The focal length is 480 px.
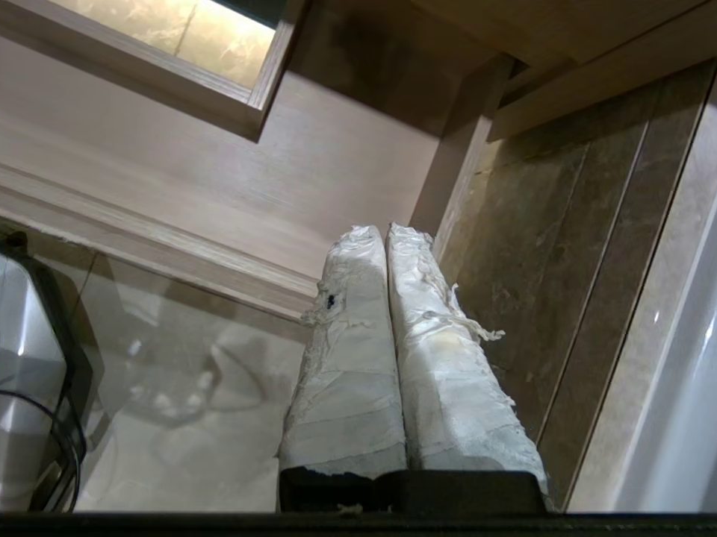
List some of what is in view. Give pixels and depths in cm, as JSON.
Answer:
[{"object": "drawer", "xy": [219, 171], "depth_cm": 62.6}]

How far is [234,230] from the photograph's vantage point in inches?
24.95

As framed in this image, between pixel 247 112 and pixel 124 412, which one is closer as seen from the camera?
pixel 247 112

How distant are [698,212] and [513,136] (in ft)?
1.171

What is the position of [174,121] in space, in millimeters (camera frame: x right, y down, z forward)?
(-237, -189, 609)

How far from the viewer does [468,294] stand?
2.298 feet

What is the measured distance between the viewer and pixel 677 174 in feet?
1.367

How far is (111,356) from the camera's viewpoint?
2.775ft

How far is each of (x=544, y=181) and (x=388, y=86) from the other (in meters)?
0.249

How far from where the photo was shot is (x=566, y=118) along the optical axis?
1.997 ft

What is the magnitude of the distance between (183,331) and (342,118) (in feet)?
1.589

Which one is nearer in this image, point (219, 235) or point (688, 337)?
point (688, 337)

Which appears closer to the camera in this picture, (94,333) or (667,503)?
(667,503)

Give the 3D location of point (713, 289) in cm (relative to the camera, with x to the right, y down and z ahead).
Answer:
(30.1, 1.8, 41.3)

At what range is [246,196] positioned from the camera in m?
0.636

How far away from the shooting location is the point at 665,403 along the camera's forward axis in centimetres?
41.7

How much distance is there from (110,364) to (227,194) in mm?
443

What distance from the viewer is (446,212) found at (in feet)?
1.876
